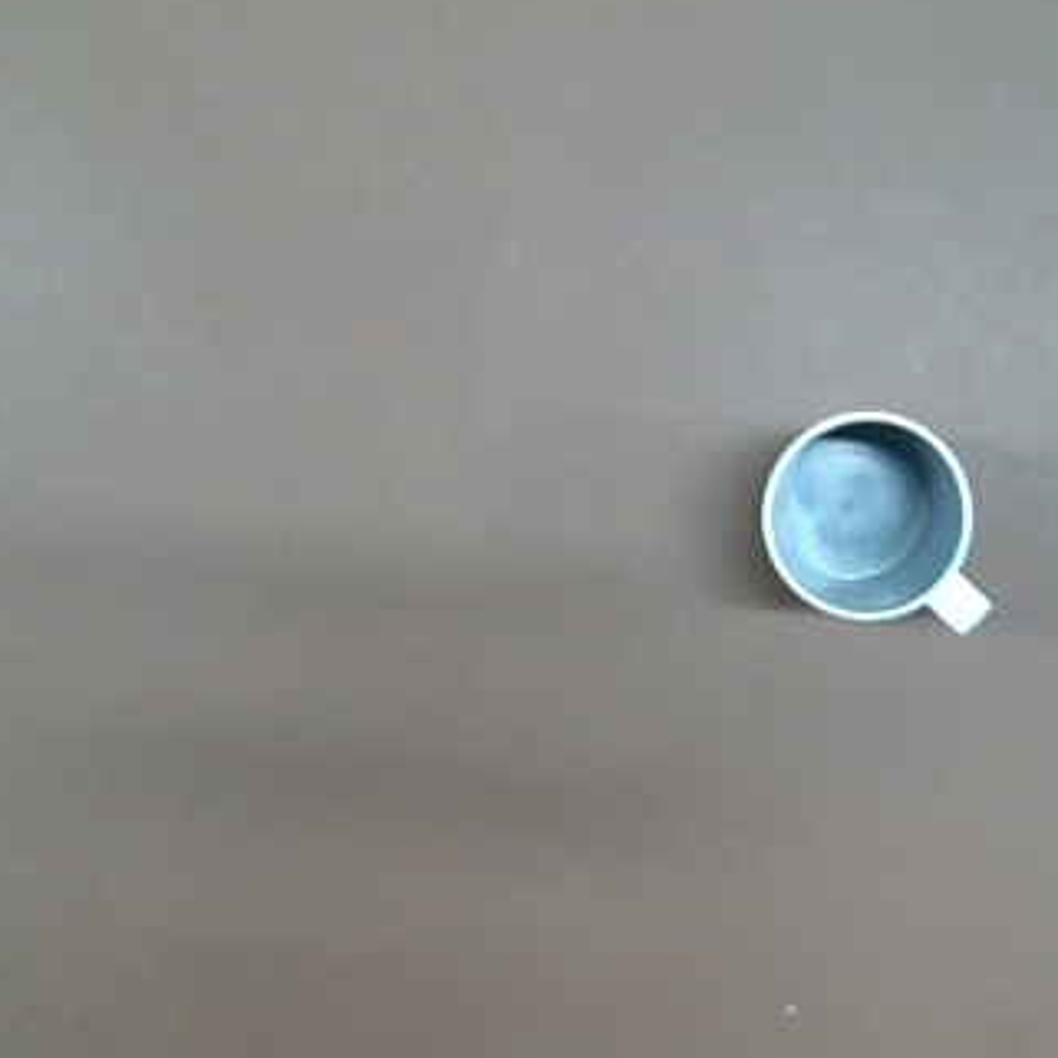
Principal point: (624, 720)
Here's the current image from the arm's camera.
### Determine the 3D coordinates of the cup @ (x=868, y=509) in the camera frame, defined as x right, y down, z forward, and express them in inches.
[4.4, -3.9, 23.3]

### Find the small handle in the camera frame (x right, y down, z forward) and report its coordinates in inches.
[6.4, -2.1, 23.6]

